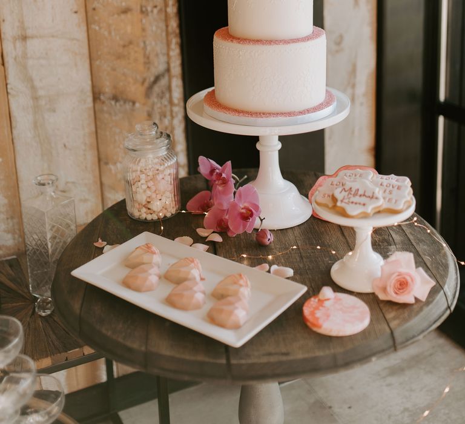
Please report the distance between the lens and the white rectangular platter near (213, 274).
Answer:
Roughly 173 cm.
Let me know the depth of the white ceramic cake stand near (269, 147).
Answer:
Close to 187 cm.
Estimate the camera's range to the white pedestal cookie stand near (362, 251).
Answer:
Roughly 169 cm.
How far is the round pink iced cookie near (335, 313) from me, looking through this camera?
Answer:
Roughly 159 cm from the viewpoint.
